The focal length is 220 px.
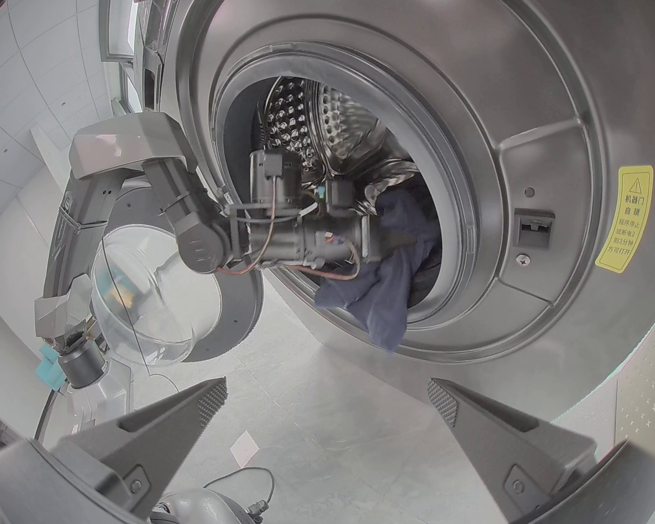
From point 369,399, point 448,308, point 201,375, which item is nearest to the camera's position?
point 448,308

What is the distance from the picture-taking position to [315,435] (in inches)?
18.20

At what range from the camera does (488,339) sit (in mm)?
162

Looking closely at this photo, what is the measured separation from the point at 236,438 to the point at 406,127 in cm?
82.2

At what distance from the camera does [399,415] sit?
42.4 centimetres

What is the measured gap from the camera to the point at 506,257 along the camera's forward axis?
0.362 feet

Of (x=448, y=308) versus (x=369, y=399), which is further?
(x=369, y=399)

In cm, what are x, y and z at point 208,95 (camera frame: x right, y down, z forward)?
(-12.4, -17.8, 17.8)

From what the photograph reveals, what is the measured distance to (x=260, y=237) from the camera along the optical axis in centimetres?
20.1

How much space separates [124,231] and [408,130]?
1.546ft

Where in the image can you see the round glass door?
[159,301]

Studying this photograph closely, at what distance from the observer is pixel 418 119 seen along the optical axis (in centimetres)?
9.6

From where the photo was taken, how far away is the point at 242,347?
868 mm

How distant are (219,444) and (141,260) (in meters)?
0.63

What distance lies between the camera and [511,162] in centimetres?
7.9

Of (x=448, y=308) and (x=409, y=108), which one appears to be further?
(x=448, y=308)

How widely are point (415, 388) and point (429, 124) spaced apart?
0.46 m

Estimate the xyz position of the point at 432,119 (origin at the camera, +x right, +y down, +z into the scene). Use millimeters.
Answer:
(52, -72, 92)
